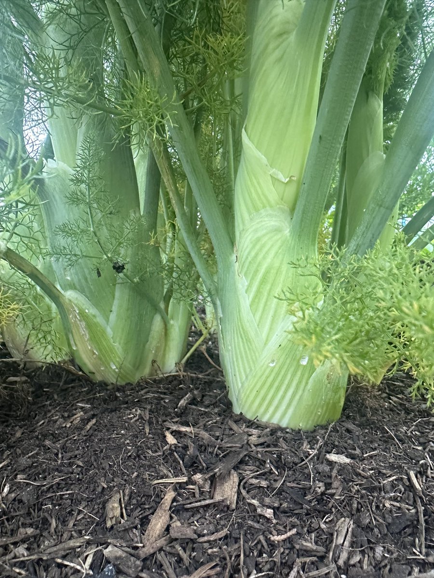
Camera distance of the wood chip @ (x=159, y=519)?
about 36.3 cm

